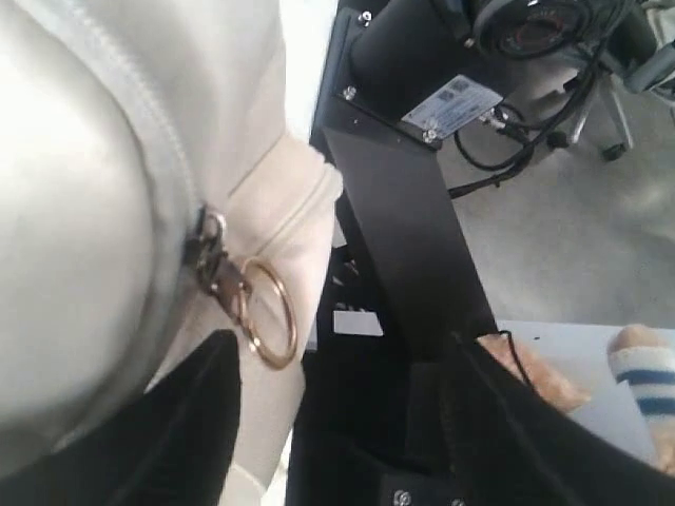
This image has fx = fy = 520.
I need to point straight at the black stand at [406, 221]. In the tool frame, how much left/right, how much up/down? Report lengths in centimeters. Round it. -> Go 5 centimeters to the right and 6 centimeters down.
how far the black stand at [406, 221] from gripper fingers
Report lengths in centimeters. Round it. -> It's 27 centimeters.
